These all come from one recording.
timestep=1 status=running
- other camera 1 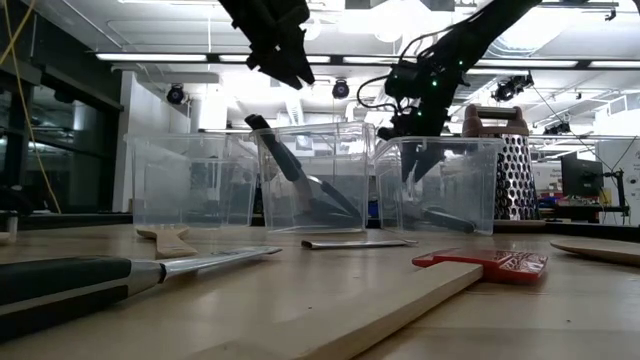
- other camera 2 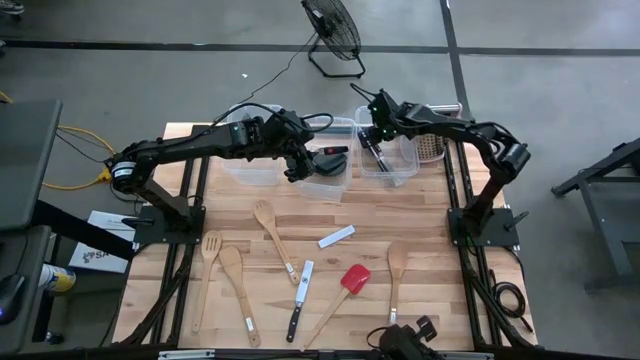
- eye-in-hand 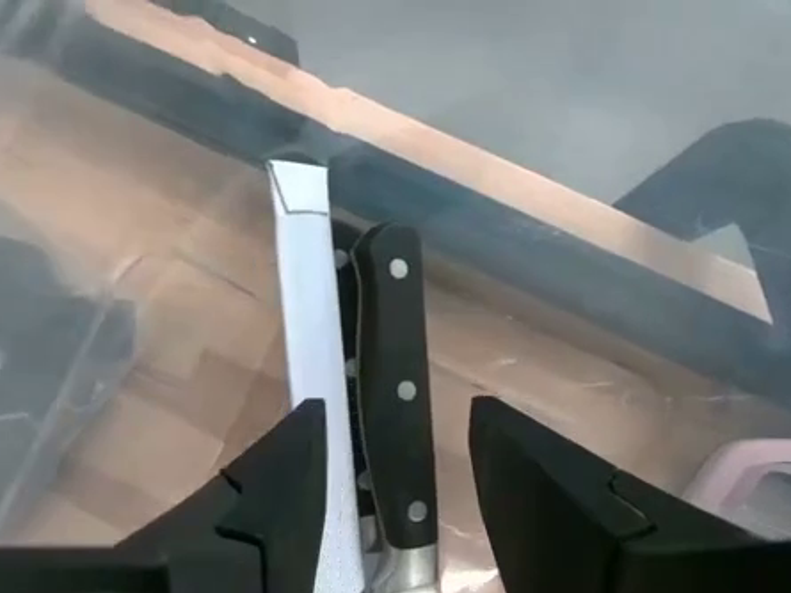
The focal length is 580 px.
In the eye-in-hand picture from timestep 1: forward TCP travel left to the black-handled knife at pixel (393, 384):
5.8cm
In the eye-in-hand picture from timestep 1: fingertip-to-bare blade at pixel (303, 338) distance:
5.0cm
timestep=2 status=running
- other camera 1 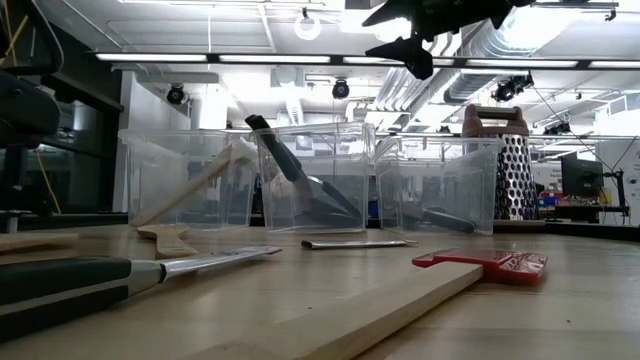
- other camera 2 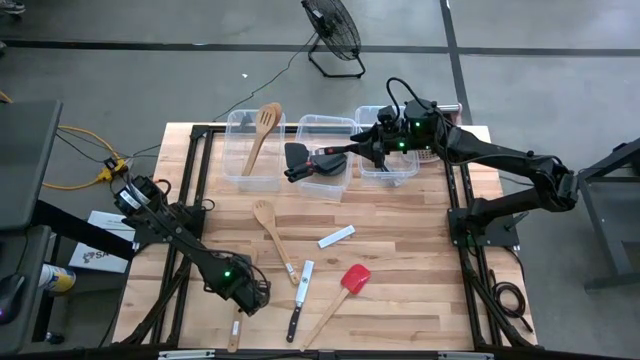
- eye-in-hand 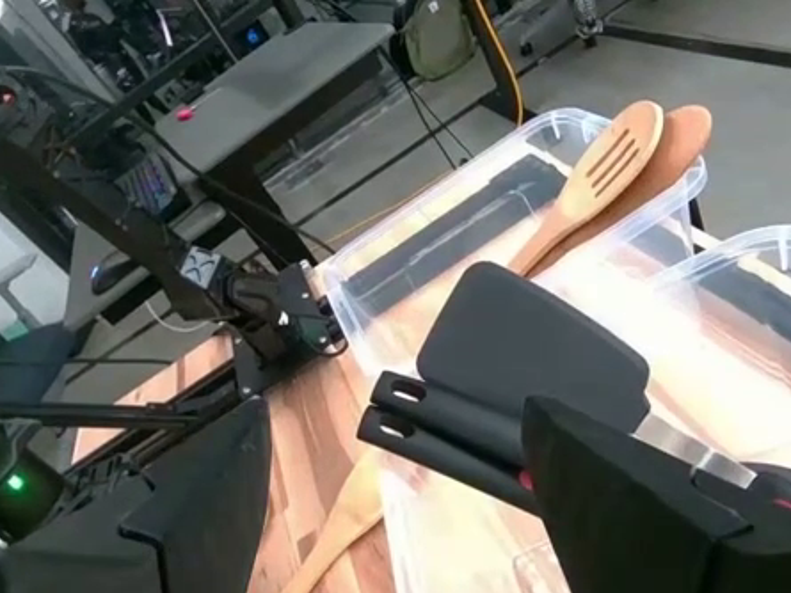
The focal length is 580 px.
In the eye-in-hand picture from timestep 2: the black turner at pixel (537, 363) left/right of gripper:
right
